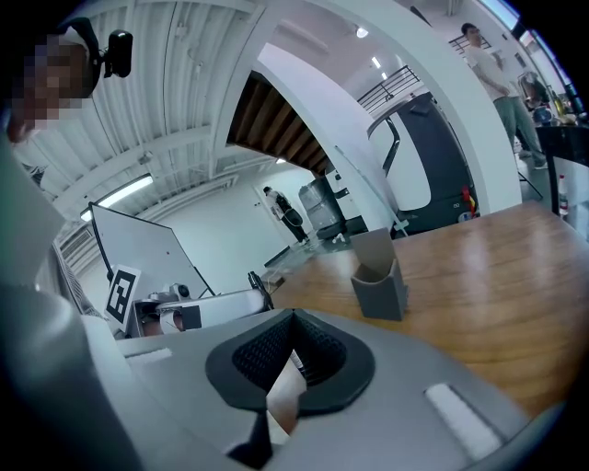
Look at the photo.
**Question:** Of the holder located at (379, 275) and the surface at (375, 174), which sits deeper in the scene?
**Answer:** Looks like the surface at (375, 174).

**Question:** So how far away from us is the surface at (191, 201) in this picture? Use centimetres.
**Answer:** That's 276.0 cm.

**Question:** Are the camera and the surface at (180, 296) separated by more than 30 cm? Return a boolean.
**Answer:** false

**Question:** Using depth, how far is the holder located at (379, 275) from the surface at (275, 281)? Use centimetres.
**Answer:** It's about 235.1 cm.

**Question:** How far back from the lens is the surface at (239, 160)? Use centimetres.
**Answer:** It's roughly 277.8 cm from the lens.

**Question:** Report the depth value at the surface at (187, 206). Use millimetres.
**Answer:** Around 2755 mm.

